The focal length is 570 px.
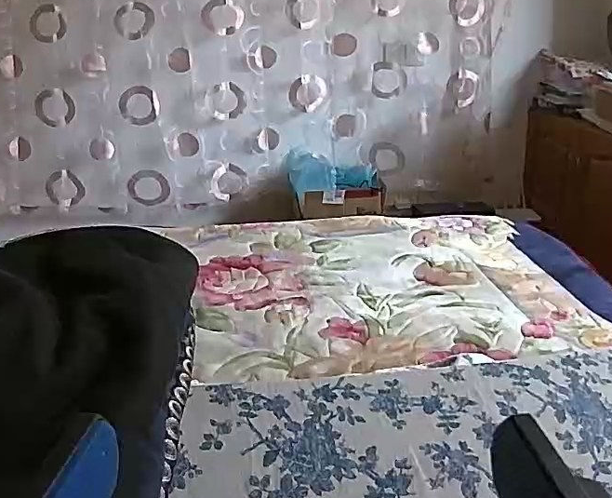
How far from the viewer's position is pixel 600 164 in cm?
180.3

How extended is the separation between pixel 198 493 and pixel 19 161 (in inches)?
77.02

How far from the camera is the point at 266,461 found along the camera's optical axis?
36.3 centimetres

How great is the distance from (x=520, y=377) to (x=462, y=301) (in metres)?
0.710

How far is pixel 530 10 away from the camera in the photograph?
2070 millimetres

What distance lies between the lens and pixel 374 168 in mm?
2195

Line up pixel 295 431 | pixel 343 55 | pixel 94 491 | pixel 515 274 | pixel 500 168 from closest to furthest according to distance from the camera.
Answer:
1. pixel 94 491
2. pixel 295 431
3. pixel 515 274
4. pixel 343 55
5. pixel 500 168

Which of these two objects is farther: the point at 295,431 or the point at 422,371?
the point at 422,371

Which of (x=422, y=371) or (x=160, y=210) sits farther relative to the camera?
(x=160, y=210)

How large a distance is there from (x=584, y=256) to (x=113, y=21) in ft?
6.155

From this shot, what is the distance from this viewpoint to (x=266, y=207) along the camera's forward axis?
218.3cm

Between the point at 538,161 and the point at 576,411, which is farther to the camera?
the point at 538,161

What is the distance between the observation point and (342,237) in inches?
57.85

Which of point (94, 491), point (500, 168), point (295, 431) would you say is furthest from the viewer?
point (500, 168)

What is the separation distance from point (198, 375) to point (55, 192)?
4.650 ft

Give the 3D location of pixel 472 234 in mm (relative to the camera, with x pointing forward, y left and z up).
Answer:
(1496, -442, 42)

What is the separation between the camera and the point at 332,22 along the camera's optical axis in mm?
1983

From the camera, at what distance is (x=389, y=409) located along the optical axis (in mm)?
416

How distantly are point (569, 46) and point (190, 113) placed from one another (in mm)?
1573

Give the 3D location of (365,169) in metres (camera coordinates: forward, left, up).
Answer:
(2.137, -0.220, 0.296)

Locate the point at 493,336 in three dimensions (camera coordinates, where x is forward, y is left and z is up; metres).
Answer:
(1.004, -0.341, -0.157)

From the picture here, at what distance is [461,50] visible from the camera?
207.5 cm

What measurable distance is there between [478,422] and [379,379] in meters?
0.091
